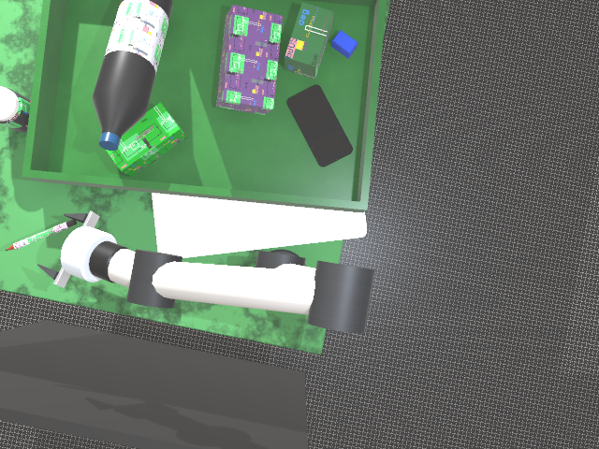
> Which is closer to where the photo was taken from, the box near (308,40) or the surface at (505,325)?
the box near (308,40)
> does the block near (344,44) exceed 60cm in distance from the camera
yes
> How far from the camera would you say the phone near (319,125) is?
roughly 113.8cm
